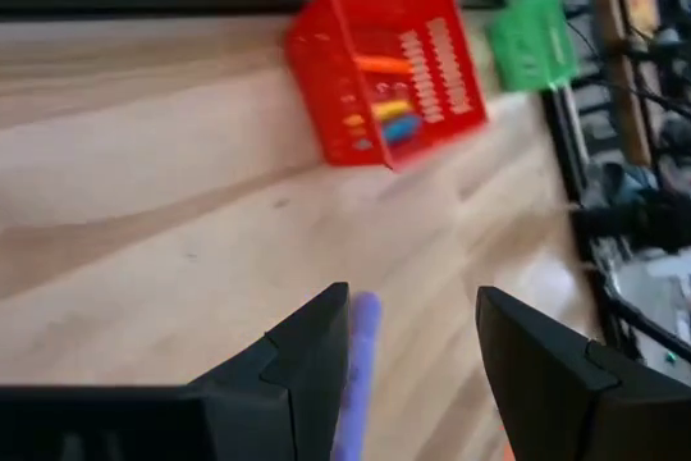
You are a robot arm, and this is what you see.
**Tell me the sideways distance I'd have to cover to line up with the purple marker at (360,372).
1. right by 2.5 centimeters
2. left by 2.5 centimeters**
2

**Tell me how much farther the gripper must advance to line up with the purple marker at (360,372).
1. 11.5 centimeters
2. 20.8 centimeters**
1

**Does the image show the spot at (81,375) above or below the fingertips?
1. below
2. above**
1

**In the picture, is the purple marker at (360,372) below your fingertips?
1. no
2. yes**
2

